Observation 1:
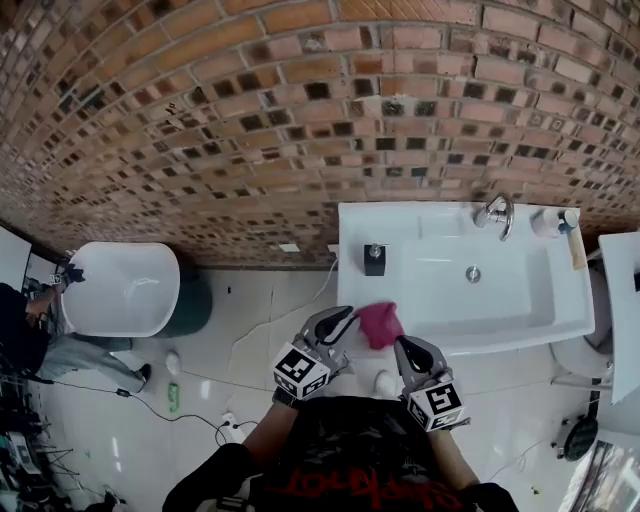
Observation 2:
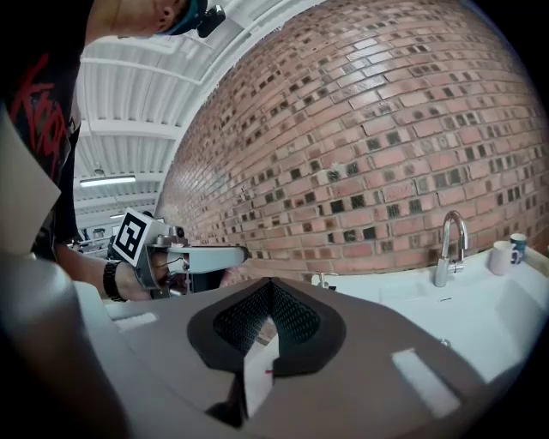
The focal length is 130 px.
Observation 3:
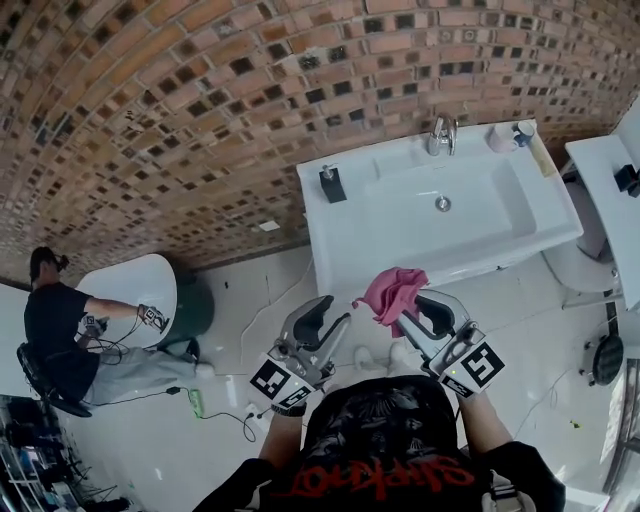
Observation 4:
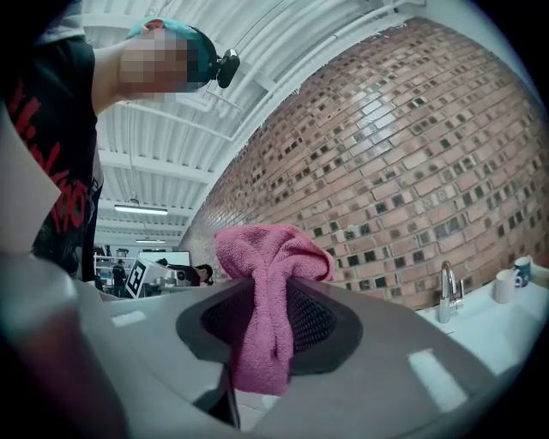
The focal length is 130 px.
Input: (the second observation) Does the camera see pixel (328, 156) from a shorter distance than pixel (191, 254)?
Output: no
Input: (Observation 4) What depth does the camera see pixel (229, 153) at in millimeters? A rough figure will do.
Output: about 1634 millimetres
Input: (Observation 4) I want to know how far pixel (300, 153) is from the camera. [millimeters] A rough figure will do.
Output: about 803 millimetres
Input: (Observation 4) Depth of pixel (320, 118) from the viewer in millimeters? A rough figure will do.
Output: about 704 millimetres
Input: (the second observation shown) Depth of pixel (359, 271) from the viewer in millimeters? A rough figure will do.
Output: about 441 millimetres
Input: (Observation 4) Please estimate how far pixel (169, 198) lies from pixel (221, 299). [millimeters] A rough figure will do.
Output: about 3482 millimetres
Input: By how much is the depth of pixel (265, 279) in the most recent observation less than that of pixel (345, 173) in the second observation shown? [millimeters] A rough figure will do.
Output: 334 millimetres
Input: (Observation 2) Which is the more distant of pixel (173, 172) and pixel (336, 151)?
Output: pixel (173, 172)
